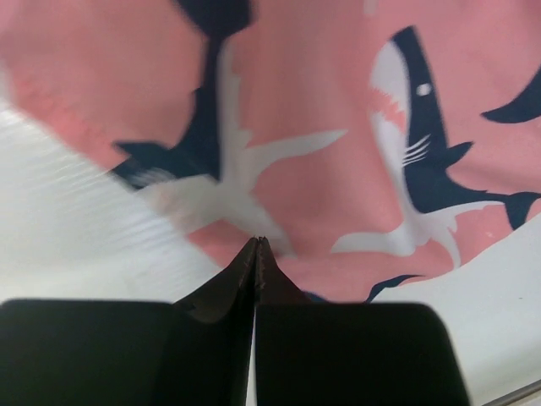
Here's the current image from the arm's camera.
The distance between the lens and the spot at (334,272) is 17.9 cm.
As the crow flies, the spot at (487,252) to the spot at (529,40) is 14.0 cm.
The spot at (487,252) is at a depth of 21.1 cm.
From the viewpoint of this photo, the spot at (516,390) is 34.7 cm away.
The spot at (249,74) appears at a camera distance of 11.3 cm.
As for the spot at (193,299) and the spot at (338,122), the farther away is the spot at (338,122).
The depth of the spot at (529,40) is 11.5 cm.
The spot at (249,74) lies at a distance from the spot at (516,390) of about 43.5 cm.
